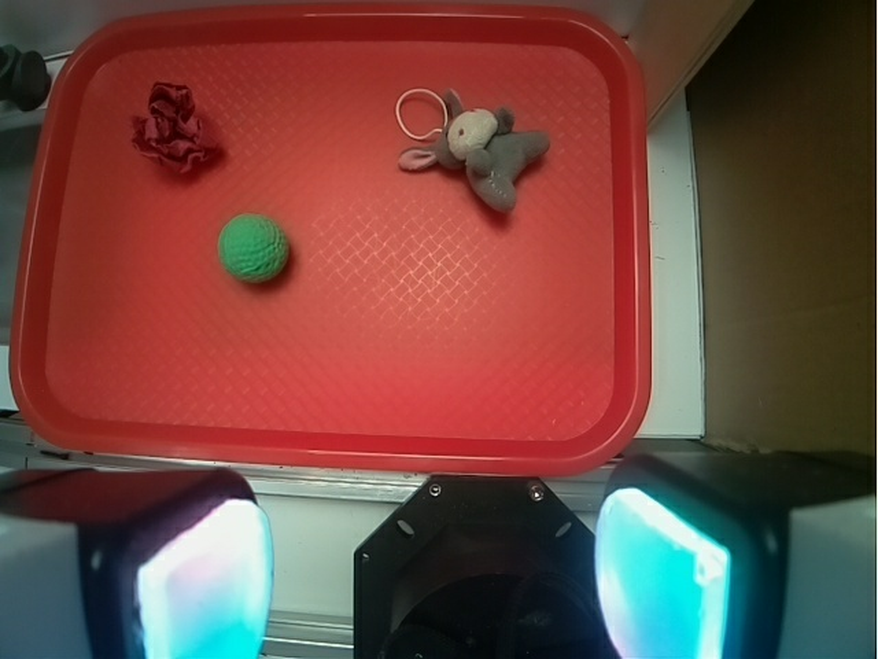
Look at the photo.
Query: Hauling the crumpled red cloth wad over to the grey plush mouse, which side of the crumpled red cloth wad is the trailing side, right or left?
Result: left
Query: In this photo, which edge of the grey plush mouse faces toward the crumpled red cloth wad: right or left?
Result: left
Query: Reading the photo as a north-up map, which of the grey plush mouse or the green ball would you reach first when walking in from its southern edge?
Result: the green ball
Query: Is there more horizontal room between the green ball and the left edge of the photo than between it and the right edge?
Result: no
